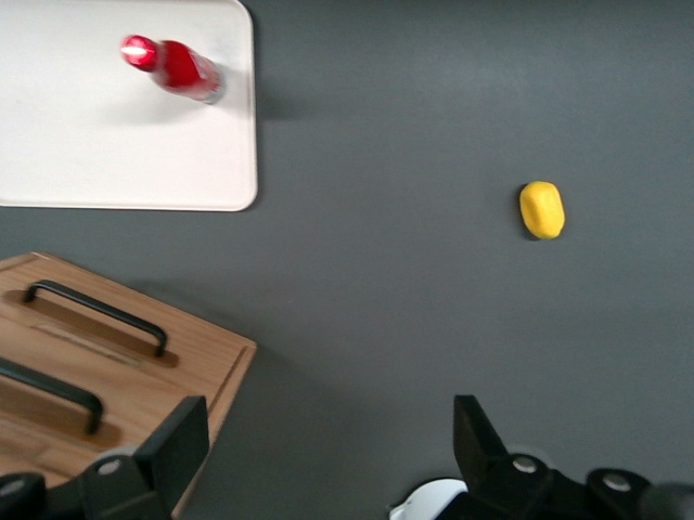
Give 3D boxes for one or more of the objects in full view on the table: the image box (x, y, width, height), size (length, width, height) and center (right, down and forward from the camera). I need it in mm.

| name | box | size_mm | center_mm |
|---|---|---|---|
| yellow block | [519, 181, 46, 58] | [76, 44, 47] | [264, -70, 567] |

